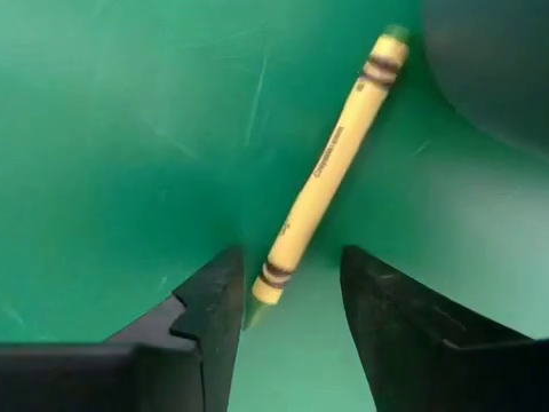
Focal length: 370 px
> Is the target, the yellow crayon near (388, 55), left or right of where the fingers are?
right
